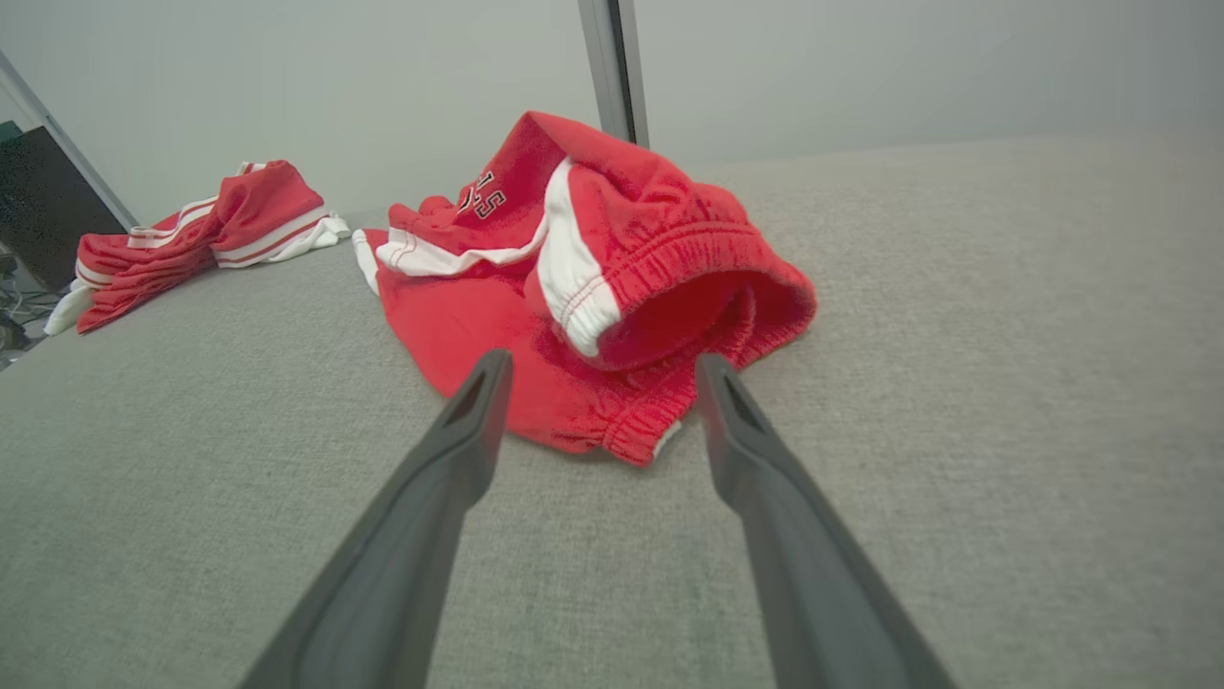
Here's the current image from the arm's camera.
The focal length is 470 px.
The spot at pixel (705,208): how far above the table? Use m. Its height is 0.077 m.
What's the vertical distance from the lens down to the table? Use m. It's 0.153 m up.
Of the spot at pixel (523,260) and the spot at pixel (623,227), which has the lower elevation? It's the spot at pixel (523,260).
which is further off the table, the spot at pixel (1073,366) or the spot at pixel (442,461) It's the spot at pixel (442,461).
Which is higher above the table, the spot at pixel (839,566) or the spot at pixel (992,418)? The spot at pixel (839,566) is higher.
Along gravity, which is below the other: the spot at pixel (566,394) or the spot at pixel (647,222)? The spot at pixel (566,394) is lower.
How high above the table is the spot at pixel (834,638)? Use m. It's 0.083 m up.
